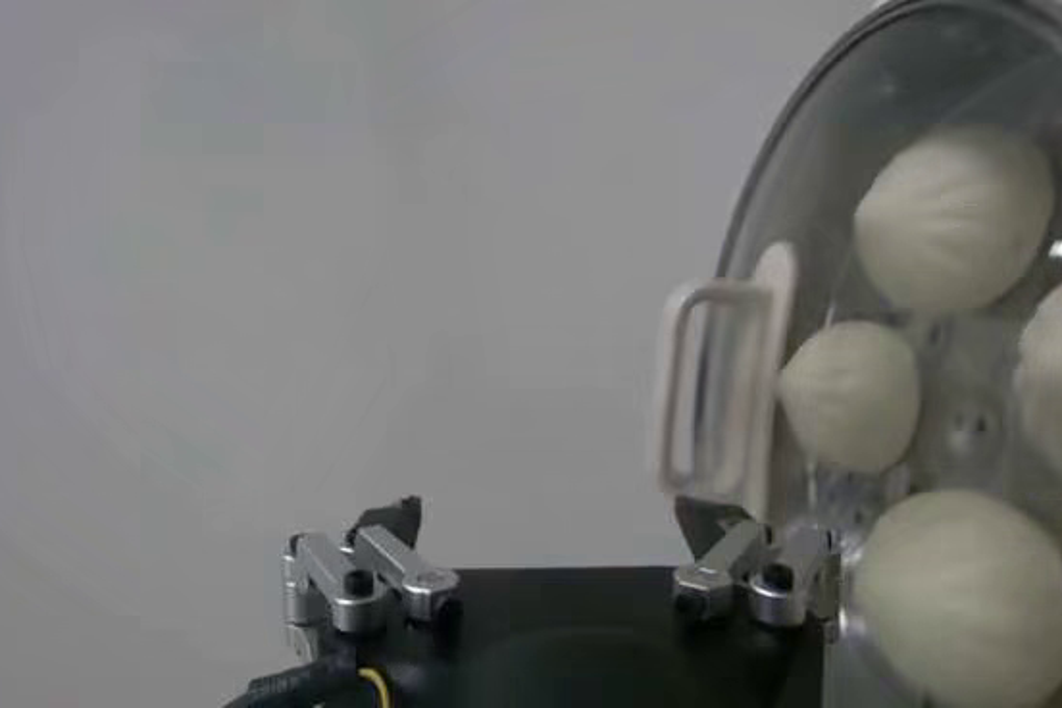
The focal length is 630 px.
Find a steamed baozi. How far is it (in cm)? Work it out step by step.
Pixel: (957, 204)
Opposite edges: (896, 156), (1018, 278)
Size in pixels = √((1018 - 896)² + (278 - 156)²) = 173 px
Actual size ≈ 6.6 cm
Depth = focal length × actual size / size in pixels = 630 × 6.6 / 173 = 24.0 cm
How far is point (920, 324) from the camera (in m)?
0.298
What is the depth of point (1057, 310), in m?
0.175
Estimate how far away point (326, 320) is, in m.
0.567
